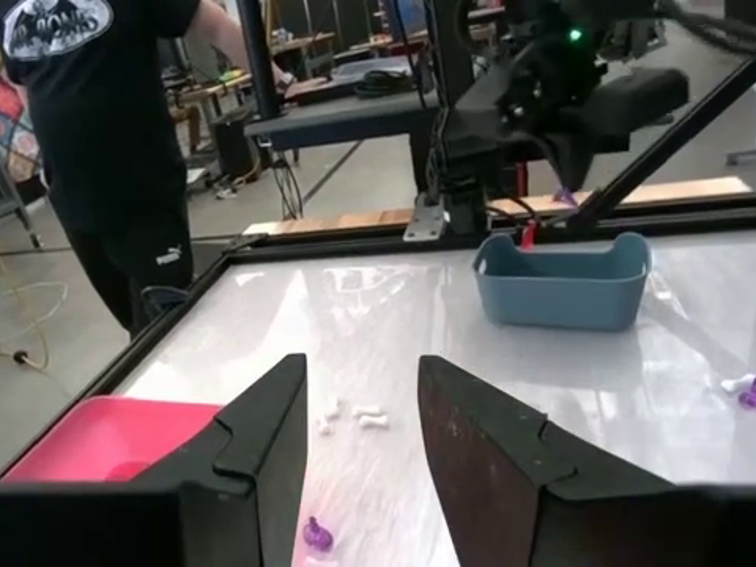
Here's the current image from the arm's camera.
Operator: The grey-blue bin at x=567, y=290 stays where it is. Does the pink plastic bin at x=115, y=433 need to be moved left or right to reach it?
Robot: right
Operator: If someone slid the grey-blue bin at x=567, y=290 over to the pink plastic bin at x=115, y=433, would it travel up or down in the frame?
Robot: down
